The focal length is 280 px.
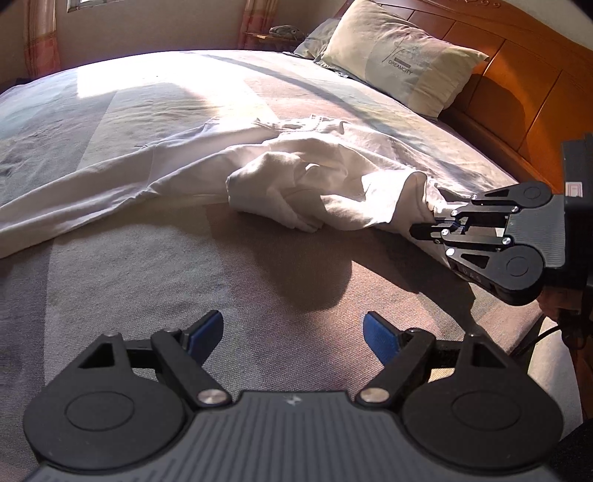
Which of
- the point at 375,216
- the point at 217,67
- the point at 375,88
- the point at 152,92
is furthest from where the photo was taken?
the point at 375,88

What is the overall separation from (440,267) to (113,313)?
0.34 m

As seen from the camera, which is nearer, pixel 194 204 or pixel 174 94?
pixel 194 204

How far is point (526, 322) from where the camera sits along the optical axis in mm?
268

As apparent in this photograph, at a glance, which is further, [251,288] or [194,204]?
[194,204]

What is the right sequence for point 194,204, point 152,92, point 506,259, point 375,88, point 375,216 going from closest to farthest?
point 506,259
point 375,216
point 194,204
point 152,92
point 375,88

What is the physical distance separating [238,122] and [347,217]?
26.8cm

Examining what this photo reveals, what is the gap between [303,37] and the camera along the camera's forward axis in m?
1.51

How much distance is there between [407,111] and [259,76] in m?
0.49

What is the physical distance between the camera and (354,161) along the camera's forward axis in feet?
0.97

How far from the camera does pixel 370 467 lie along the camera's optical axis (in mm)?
37

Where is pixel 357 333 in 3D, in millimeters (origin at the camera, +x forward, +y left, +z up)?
(221, -53, -70)

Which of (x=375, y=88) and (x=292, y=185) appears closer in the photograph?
(x=292, y=185)

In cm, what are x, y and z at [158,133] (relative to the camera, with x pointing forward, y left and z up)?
(38.5, 22.2, 19.2)

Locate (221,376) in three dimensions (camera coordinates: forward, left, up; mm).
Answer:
(176, 51, -89)

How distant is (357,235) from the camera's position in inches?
11.90

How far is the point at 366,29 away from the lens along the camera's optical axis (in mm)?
819

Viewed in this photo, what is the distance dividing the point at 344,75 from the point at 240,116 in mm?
828

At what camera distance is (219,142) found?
356 millimetres

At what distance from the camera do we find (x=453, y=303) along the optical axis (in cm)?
26.4

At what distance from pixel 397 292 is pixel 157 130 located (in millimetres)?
430

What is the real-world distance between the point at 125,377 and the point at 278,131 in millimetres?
434

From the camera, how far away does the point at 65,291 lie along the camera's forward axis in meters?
0.18
